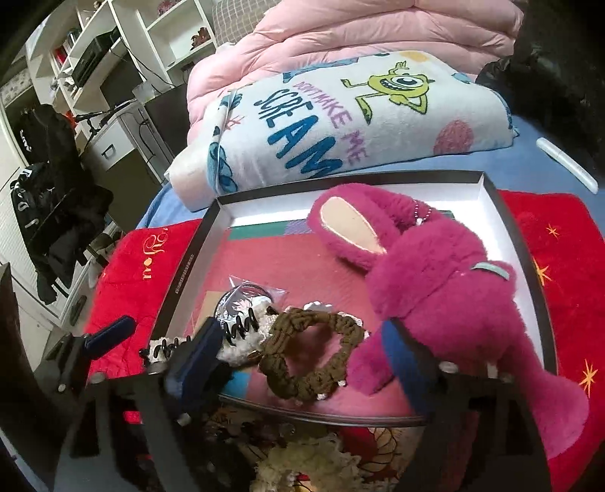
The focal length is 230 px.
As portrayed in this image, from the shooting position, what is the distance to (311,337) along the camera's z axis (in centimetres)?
16.7

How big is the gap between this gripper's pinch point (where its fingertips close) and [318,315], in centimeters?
2.5

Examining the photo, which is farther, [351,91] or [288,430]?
[351,91]

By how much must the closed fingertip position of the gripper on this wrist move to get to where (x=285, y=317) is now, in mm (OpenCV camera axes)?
(-11, -1, 5)

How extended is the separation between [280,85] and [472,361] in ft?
1.721

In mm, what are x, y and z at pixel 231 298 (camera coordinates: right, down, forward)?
(-63, 37, 200)

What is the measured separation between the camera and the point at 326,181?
9.09 inches

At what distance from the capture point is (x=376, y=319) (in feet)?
0.530

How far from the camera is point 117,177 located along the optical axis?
88.9cm

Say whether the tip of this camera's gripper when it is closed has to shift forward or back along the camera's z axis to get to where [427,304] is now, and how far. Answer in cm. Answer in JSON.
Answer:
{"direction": "back", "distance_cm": 2.4}

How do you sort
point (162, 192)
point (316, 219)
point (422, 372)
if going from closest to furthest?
point (422, 372) → point (316, 219) → point (162, 192)

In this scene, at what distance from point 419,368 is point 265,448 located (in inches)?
5.02

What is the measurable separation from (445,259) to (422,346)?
5.3 cm

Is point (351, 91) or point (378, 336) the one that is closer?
point (378, 336)

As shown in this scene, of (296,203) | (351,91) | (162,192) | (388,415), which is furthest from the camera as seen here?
(162,192)

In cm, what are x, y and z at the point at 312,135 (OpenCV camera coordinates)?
(1.4, -16.0, 27.8)

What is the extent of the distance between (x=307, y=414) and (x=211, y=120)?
0.466 m

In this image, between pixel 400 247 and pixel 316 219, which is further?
pixel 316 219

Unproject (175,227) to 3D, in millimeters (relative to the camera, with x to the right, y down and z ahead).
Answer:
(-197, -46, 324)

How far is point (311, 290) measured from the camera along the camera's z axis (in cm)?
19.2

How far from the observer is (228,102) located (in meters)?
0.386

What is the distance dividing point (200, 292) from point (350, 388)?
17.1cm

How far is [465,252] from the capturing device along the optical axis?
0.107 metres

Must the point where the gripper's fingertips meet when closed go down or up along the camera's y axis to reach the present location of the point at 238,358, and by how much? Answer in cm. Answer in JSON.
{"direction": "down", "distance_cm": 3.5}

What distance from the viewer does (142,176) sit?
88.1 centimetres

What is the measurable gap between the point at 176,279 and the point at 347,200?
17.5 cm

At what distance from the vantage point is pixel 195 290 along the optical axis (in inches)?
8.77
